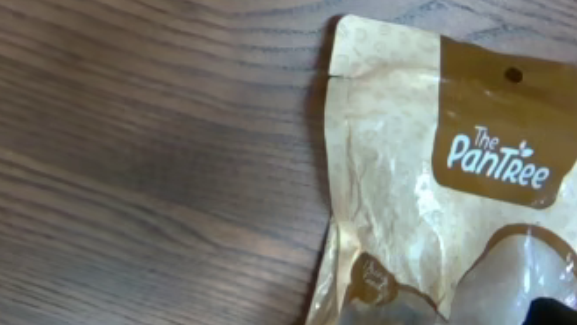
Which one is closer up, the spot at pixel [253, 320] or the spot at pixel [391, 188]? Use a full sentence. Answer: In the depth comparison of the spot at pixel [253, 320] and the spot at pixel [391, 188], the closer one is the spot at pixel [391, 188].
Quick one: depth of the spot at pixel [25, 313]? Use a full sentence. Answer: The camera is separated from the spot at pixel [25, 313] by 0.266 meters.
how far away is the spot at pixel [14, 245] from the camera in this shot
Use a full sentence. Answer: From the lens, the spot at pixel [14, 245] is about 0.259 meters away.
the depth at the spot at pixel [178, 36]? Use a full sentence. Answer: Along the camera's viewing axis, the spot at pixel [178, 36] is 0.244 meters out.
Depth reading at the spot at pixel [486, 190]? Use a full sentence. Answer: The distance between the camera and the spot at pixel [486, 190] comes out to 0.240 meters.
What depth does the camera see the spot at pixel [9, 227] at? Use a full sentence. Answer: From where the picture was taken, the spot at pixel [9, 227] is about 0.256 meters away.
